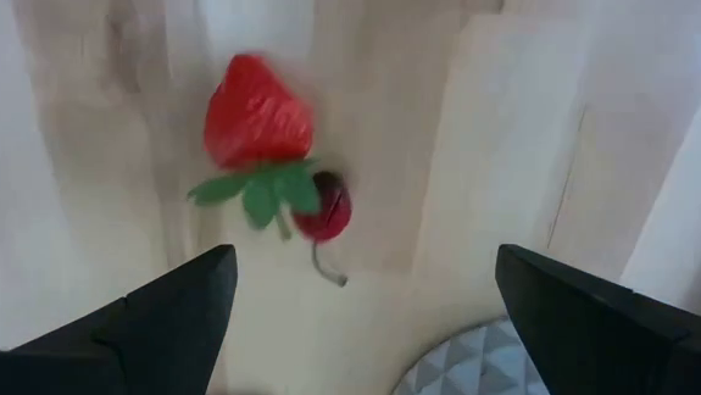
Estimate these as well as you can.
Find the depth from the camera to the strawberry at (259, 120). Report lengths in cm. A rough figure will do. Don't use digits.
Eleven centimetres
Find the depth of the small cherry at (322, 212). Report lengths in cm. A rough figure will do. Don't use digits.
Fourteen centimetres
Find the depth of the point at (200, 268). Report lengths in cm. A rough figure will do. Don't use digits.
Nine centimetres
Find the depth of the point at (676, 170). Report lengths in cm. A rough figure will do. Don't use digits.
Fifteen centimetres
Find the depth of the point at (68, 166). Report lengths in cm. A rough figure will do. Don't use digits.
Thirteen centimetres
